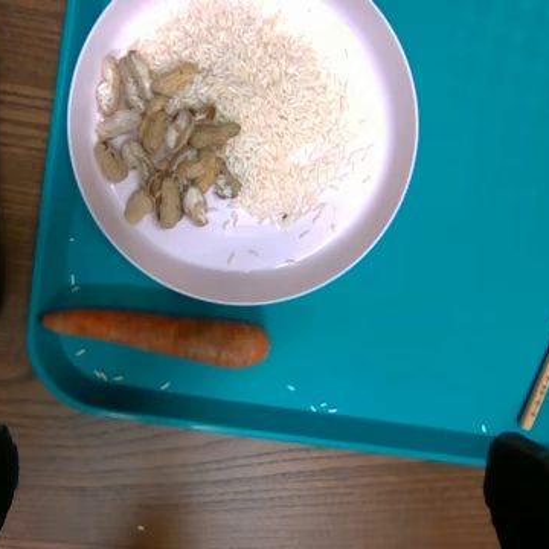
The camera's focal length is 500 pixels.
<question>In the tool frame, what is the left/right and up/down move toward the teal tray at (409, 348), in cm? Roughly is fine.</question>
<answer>10 centimetres to the right / 11 centimetres down</answer>
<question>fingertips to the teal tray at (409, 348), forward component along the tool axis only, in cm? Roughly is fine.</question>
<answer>19 centimetres</answer>
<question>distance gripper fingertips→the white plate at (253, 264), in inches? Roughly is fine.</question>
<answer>8 inches</answer>
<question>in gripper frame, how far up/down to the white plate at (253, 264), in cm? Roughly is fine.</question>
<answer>5 centimetres down</answer>
